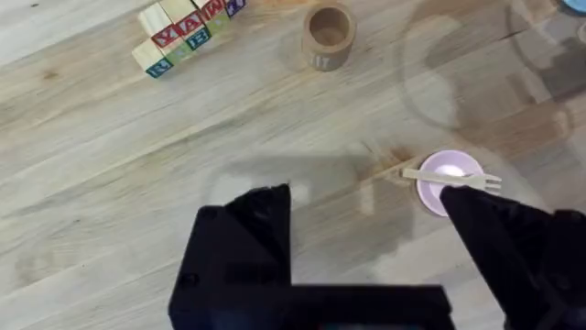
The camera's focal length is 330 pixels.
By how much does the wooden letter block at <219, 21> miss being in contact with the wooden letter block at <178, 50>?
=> 3 cm
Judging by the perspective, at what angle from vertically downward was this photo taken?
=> 5°
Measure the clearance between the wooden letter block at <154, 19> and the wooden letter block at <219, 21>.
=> 3 cm
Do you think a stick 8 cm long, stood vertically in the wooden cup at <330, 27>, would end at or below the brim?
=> No
